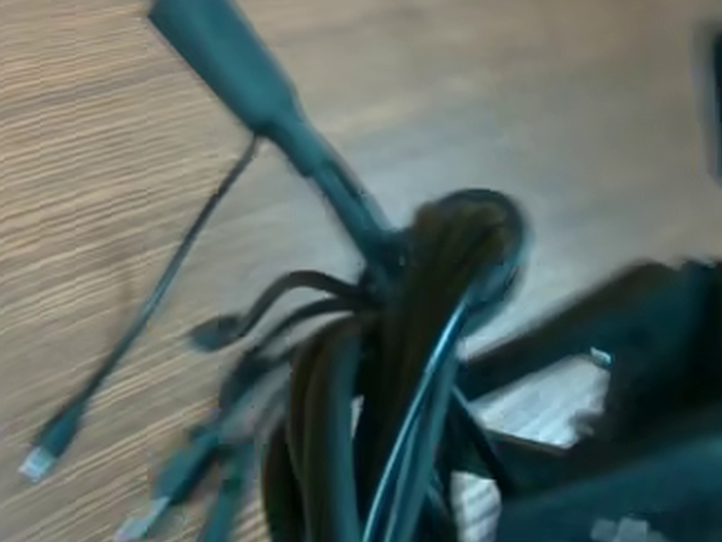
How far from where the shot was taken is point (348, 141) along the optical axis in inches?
13.91

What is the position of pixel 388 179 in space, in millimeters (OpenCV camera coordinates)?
(14, -45, 360)

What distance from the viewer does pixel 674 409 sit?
16.7 cm

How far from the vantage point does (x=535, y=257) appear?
0.394m

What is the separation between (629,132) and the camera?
1.477ft

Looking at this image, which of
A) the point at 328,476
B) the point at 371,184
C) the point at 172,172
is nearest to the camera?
the point at 328,476

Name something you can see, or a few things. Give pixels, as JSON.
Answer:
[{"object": "blue-tipped plug", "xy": [194, 10]}, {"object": "cords", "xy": [417, 288]}]

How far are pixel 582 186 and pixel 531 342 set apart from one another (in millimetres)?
283

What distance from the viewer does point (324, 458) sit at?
0.068 meters

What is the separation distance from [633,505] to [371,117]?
0.274m

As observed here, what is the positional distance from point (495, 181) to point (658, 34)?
0.190 metres

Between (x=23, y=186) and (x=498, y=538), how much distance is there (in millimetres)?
235

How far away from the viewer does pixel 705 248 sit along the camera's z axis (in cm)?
46.2

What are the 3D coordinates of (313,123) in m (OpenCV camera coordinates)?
(-0.022, -0.069, 0.345)

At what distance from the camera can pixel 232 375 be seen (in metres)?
0.301

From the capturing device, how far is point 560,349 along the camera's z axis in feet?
0.528

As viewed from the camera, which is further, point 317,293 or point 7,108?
point 317,293

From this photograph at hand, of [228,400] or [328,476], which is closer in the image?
[328,476]
